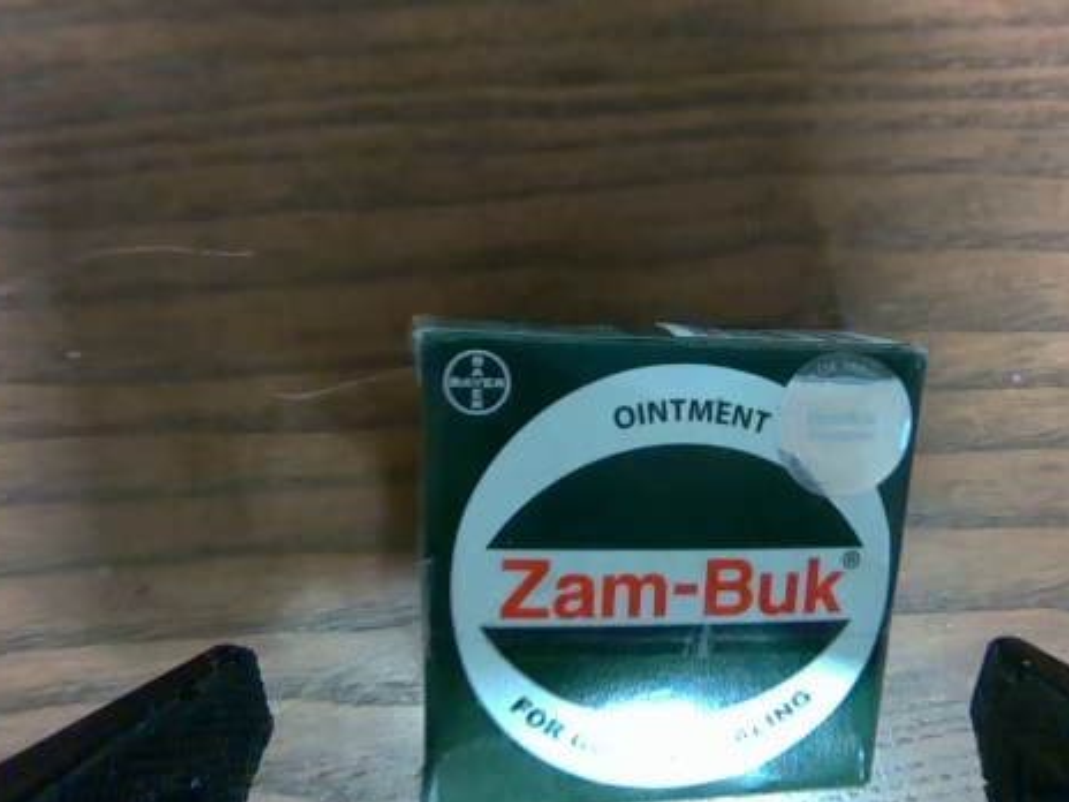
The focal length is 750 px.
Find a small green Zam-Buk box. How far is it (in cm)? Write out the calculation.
Location: (666, 475)
Edge pixels: (425, 566), (897, 566)
Apparent span = 897 − 425 = 472 px
Physical span ≈ 5.9 cm
Depth = focal length × physical span / apparent span = 750 × 5.9 / 472 = 9.4 cm
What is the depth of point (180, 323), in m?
0.107
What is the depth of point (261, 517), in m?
0.113
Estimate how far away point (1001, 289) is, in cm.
11.8
